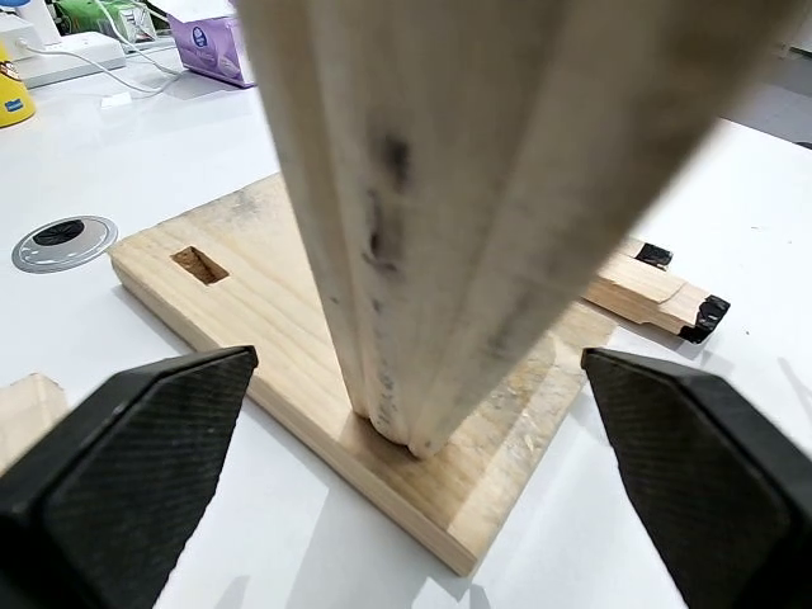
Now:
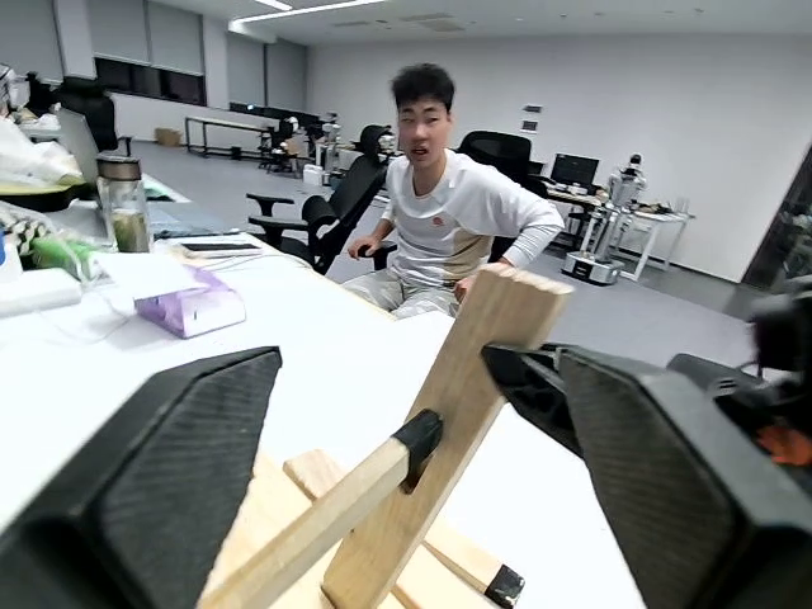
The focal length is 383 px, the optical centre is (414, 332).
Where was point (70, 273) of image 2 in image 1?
[105, 34]
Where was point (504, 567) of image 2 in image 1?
[649, 245]
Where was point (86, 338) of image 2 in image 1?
[144, 90]
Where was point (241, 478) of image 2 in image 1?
on the gripper
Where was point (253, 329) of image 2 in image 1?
hidden
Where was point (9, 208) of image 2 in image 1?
out of view
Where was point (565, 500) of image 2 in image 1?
[707, 207]
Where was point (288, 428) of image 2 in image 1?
hidden
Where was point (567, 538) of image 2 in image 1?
[714, 235]
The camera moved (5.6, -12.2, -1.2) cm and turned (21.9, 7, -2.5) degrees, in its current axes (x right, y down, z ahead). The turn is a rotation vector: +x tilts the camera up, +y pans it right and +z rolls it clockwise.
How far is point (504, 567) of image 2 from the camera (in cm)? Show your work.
Match in image 1: (649, 245)
Lens distortion: small
With the camera's turn undone = (649, 245) rotated by (-21.9, -7, 2.5) degrees = (587, 403)
Parallax in y = 403 - 567 = -164 px
Pixels from centre = 403 - 332 = 71 px
Depth = (focal length · move down - pixels from centre · move ahead) / parallax = (383 · (-12.2) - 71 · (-1.2)) / (-164) = (-4672.6 - (-85.2)) / (-164) = -4587.4 / (-164) = 28.0 cm
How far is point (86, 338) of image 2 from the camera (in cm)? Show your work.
Match in image 1: (144, 90)
Lens distortion: small
With the camera's turn undone = (144, 90) rotated by (-21.9, -7, 2.5) degrees = (125, 239)
Parallax in y = 239 - 338 = -99 px
Pixels from centre = 239 - 332 = -93 px
Depth = (focal length · move down - pixels from centre · move ahead) / parallax = (383 · (-12.2) - (-93) · (-1.2)) / (-99) = (-4672.6 - 111.6) / (-99) = -4784.2 / (-99) = 48.3 cm
